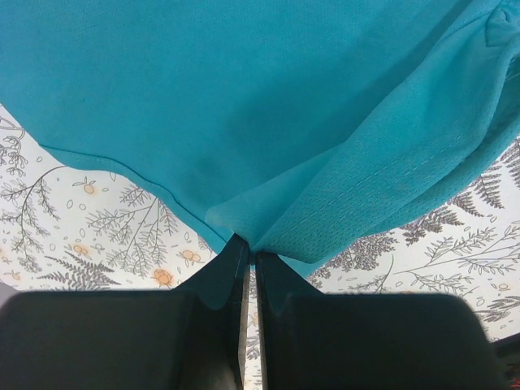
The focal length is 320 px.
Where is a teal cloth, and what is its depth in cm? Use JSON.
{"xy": [302, 126], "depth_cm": 19.0}
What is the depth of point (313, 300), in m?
0.033
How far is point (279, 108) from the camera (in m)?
0.188
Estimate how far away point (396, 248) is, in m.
0.244
